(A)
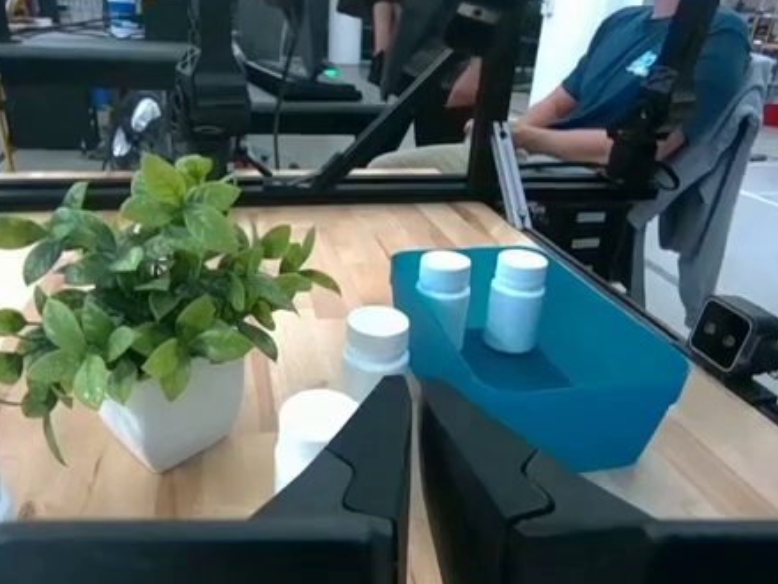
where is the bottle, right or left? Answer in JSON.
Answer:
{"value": "right"}
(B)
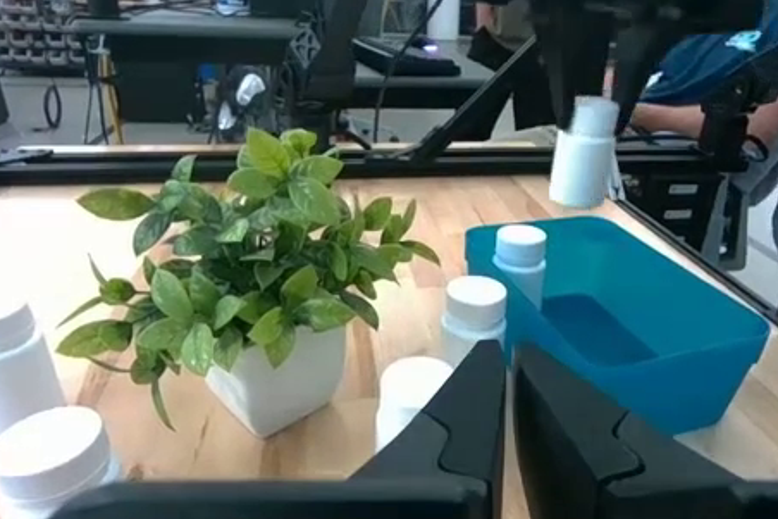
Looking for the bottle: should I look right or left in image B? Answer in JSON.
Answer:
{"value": "left"}
